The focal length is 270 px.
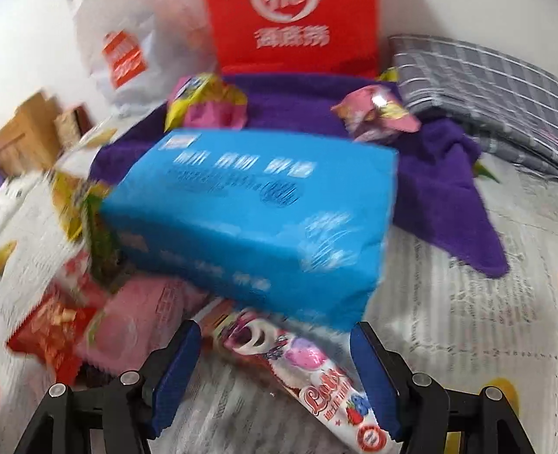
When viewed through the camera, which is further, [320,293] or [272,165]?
[272,165]

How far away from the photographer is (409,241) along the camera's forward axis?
6.35 inches

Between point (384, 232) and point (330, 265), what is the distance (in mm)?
26

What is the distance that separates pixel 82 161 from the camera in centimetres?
31.4

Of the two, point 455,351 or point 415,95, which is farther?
point 415,95

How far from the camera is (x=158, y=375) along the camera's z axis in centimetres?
6.6

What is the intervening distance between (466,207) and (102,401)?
0.199 metres

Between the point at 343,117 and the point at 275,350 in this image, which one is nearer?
the point at 275,350

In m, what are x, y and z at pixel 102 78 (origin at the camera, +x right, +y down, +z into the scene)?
(-0.320, -0.286, 0.357)

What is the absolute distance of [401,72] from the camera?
25.8cm

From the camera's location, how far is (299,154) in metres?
0.130

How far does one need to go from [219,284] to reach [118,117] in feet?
1.549

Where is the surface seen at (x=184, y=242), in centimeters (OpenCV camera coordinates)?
(-4.5, 0.7, 12.0)

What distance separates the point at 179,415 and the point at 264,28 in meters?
0.408

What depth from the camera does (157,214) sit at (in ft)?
0.387

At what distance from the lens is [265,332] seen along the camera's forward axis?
0.120m

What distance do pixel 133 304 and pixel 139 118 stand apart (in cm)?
38.5

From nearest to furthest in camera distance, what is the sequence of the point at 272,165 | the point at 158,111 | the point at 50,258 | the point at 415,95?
the point at 272,165 < the point at 50,258 < the point at 415,95 < the point at 158,111

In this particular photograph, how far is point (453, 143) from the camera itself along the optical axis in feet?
0.604

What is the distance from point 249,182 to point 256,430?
4.51 inches

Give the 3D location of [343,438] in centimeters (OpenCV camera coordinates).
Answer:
(2.8, 8.6, 8.2)

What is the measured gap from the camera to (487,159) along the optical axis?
0.715ft

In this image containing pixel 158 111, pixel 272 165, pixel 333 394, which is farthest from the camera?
pixel 158 111
